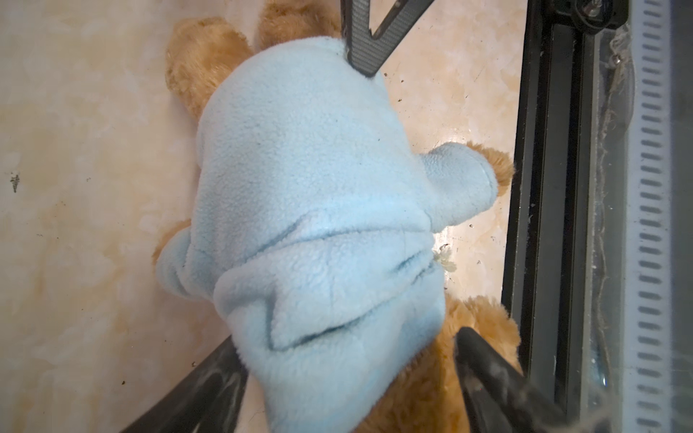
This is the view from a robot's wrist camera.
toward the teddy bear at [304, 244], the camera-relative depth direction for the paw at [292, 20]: closer
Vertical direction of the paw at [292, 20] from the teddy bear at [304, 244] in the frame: up
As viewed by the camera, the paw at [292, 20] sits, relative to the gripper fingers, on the left.
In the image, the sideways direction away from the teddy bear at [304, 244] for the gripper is right.
